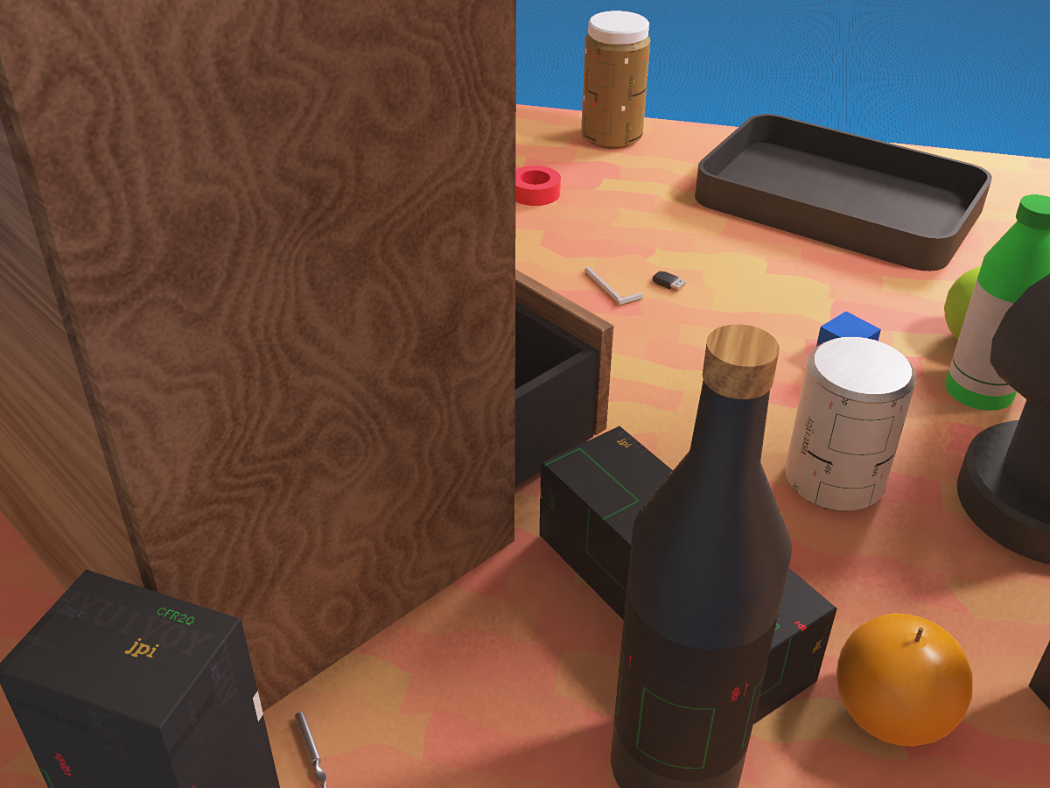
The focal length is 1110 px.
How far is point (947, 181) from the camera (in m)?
1.191
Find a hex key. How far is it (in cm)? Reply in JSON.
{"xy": [611, 291], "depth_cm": 102.8}
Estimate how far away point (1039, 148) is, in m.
3.033
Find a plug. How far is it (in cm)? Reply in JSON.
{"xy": [668, 280], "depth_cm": 104.0}
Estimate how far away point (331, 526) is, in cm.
63.6
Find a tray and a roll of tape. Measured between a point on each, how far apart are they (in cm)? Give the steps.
Tray: pixel (847, 187), depth: about 119.7 cm
Roll of tape: pixel (537, 186), depth: about 116.0 cm
Gap in the image plane: about 33.5 cm
Depth gap = 119.7 - 116.0 = 3.7 cm
Straight-line distance = sqrt(gap in the image plane^2 + depth gap^2) = sqrt(33.5^2 + 3.7^2) = 33.7 cm
